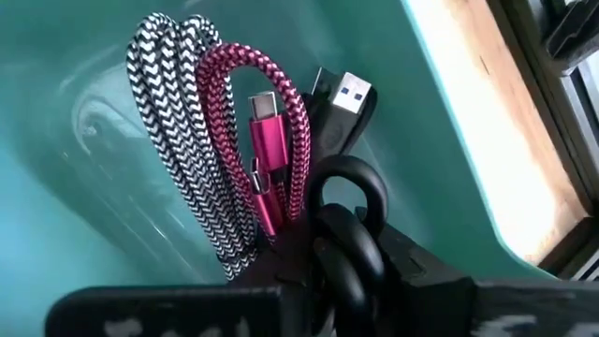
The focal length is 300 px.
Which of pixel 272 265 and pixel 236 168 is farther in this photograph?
pixel 236 168

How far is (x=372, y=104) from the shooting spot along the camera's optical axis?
143 millimetres

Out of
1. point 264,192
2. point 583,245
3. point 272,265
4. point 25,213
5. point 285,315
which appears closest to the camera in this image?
point 285,315

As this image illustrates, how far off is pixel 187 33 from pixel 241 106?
50 millimetres

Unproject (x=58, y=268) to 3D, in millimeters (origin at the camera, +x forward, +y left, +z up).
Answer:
(130, 106, -43)

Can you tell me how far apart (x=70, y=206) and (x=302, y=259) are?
11.3 centimetres

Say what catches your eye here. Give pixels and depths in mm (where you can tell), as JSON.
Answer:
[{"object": "magenta-pink braided cable", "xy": [272, 131]}, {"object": "dark coiled cable", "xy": [348, 220]}, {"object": "bin wall", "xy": [84, 244], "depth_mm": 130}, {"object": "USB plug", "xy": [348, 95], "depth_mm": 135}, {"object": "black-and-white braided cable", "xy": [182, 140]}]

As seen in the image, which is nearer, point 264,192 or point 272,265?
point 272,265

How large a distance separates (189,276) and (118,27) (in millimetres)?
113

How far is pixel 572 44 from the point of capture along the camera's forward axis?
0.152 metres

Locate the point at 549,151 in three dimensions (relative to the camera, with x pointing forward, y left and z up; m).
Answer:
(0.199, -0.161, 0.011)

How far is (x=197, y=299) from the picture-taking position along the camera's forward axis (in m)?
0.034

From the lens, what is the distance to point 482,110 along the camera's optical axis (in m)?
0.175

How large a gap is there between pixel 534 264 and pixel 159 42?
0.271 metres

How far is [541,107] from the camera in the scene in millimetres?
185

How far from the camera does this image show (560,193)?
0.212 m

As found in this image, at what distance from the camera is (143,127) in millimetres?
127

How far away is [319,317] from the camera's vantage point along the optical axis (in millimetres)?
77
